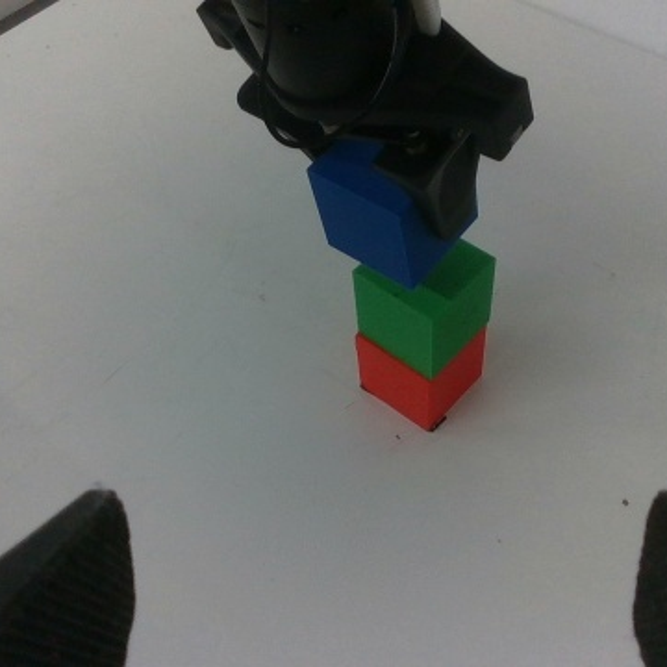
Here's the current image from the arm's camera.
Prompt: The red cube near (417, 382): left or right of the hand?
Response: right

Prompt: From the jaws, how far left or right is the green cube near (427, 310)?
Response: right 3.2cm

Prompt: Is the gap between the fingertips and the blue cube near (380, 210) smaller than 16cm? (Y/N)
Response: N

